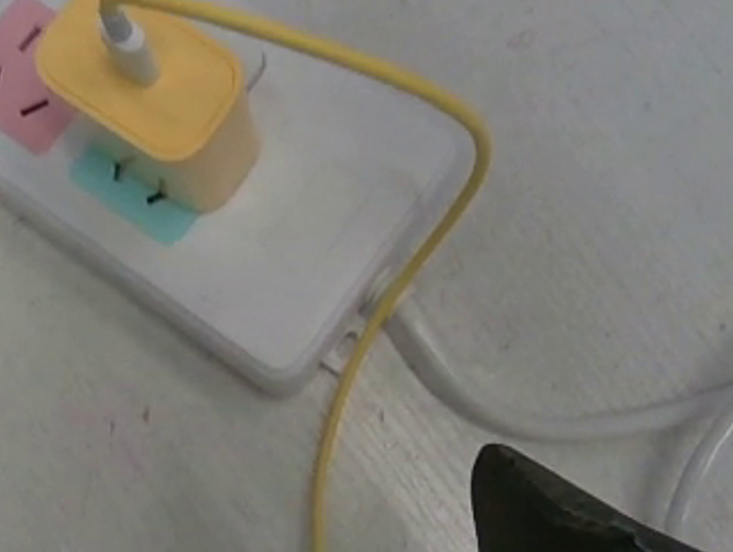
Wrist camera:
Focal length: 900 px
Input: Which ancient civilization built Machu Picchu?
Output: Machu Picchu was built by the Inca in the 15th century.
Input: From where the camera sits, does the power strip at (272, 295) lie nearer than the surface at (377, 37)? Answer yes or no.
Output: yes
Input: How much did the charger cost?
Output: I can't tell what the charger cost from a photo.
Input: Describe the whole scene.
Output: A white power strip with pink and teal socket areas lies on a pale surface, with a yellow charger plugged into it. A yellow cable runs from the charger across the strip, and a thick white cord leads away to the right. A dark object, probably part of the gripper, pokes in at the bottom edge.
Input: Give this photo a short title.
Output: Yellow charger in a white power strip
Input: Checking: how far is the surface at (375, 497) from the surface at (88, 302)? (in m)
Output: approximately 0.096 m
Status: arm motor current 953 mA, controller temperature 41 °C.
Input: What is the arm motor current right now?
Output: The arm motor current is 953 mA.
